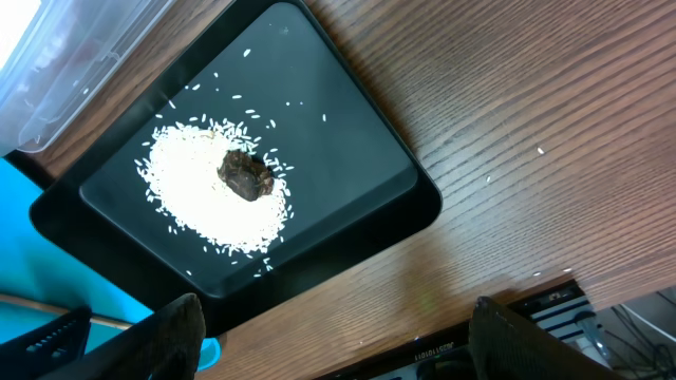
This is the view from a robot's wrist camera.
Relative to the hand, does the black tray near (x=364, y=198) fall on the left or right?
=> Right, I think.
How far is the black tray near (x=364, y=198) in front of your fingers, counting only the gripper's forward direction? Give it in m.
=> 0.184 m more.
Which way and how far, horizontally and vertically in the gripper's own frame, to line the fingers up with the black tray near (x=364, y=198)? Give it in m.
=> It's 0.024 m to the right and 0.055 m down in the gripper's frame.
